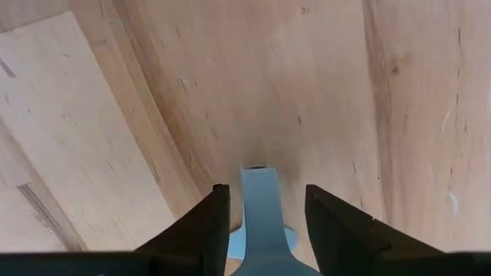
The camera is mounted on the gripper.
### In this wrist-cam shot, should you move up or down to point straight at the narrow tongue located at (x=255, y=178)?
up

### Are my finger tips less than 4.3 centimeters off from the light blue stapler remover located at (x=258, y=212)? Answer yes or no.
yes

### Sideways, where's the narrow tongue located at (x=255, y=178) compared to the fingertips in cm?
left: 0.6 centimeters

